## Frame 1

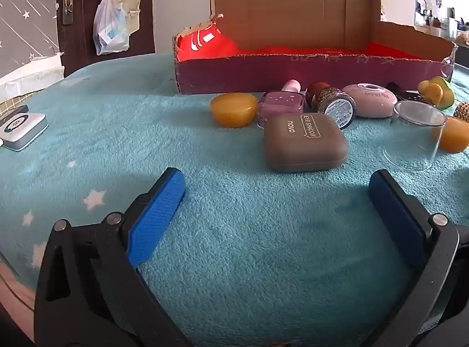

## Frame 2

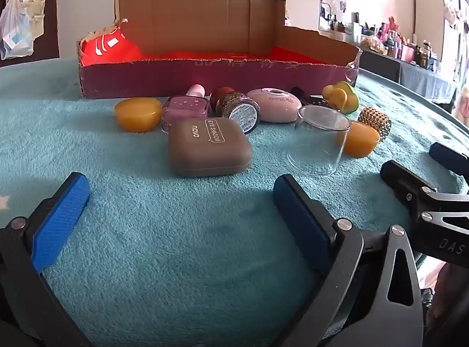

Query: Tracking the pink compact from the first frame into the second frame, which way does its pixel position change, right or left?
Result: left
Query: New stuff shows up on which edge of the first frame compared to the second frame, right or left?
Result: left
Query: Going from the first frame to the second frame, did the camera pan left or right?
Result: right
